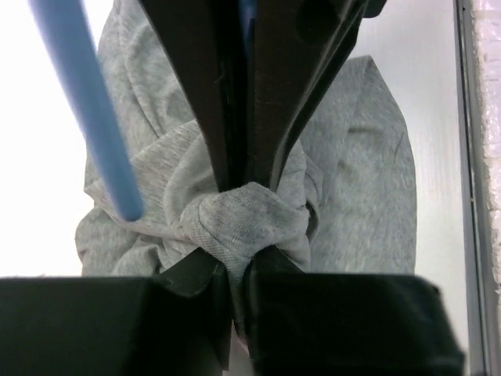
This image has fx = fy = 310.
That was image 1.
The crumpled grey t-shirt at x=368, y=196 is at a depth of 24.7 centimetres.
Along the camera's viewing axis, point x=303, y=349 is 3.0 centimetres out.
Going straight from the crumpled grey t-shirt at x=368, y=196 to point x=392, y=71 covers 11.2 centimetres.
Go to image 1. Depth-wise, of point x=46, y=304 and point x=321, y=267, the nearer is point x=46, y=304.
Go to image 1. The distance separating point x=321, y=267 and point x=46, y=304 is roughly 22.6 centimetres.
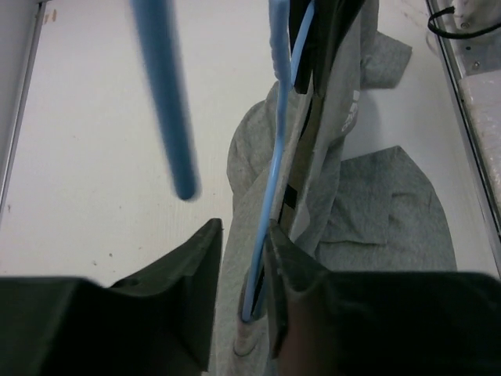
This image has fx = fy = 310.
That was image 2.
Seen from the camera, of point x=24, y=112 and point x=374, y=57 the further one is point x=24, y=112.
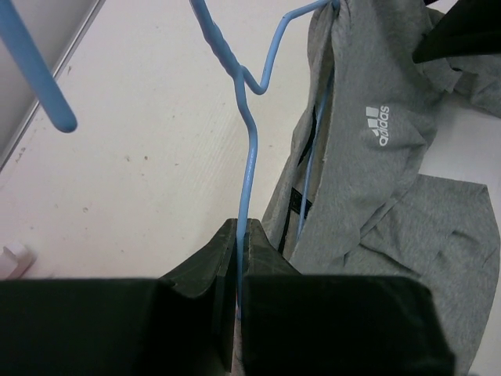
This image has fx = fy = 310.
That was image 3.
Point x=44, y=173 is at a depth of 43.4 centimetres.
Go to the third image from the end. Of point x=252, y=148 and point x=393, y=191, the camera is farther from point x=393, y=191.
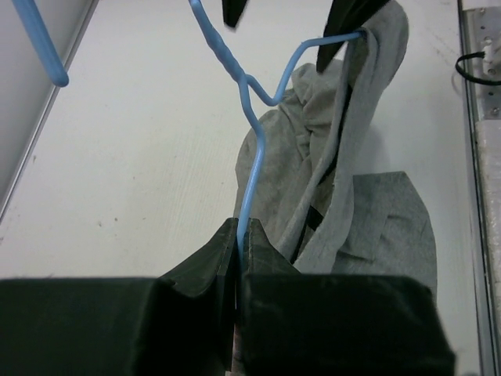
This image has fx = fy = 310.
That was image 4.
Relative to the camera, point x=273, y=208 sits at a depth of 39.7 centimetres.
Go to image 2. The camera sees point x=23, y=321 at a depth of 3.2 centimetres.
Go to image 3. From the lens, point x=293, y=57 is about 42.6 centimetres away.
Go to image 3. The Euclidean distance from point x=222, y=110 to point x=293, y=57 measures 12.6 centimetres.
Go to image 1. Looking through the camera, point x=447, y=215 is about 25.0 centimetres away.
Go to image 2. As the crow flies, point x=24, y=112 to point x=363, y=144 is 58.1 centimetres.
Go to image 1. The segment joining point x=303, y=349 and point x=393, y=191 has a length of 24.5 centimetres.
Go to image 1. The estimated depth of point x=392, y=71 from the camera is 26.3 centimetres.
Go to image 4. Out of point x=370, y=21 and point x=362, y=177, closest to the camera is point x=370, y=21.
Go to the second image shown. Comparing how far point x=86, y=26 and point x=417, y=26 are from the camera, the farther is point x=86, y=26.
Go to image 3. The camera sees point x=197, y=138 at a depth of 41.5 centimetres.
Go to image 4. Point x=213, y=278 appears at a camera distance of 7.9 centimetres.
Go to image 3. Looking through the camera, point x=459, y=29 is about 25.1 centimetres away.
